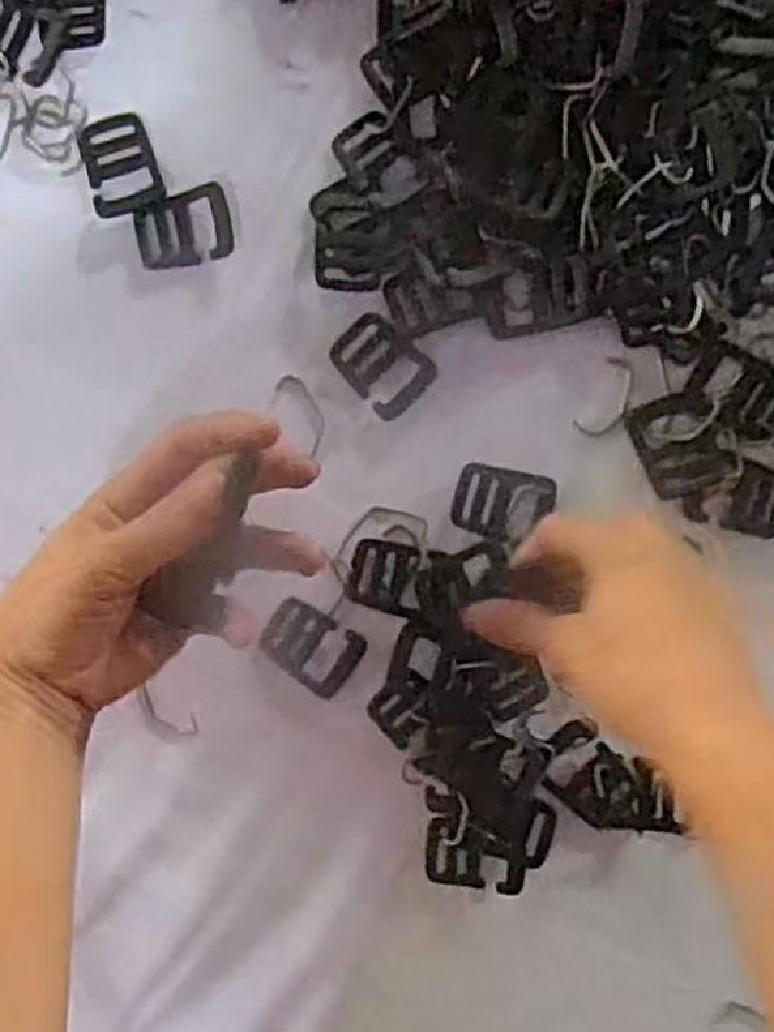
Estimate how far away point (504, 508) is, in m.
0.43
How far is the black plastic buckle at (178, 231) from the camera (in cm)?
43.7
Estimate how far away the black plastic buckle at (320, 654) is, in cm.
44.1
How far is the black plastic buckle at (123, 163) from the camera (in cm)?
43.7
